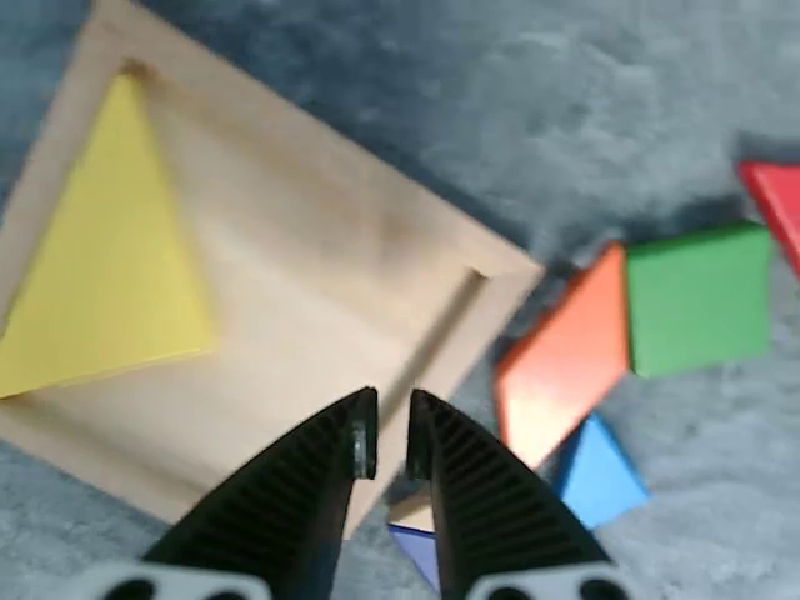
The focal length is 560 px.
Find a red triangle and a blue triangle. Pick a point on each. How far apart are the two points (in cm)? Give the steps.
Red triangle: at (773, 184), depth ~ 13.4 cm
Blue triangle: at (598, 484), depth ~ 15.8 cm
Offset across the image ~ 8.6 cm
Depth offset = 15.8 - 13.4 = 2.4 cm
Straight-line distance = sqrt(offset across the image**2 + depth offset**2) = sqrt(8.6**2 + 2.4**2) = 8.9 cm
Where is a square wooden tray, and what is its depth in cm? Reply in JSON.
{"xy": [351, 281], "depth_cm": 14.9}
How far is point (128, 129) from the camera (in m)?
0.13
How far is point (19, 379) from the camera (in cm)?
15.0
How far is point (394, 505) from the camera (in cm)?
17.2
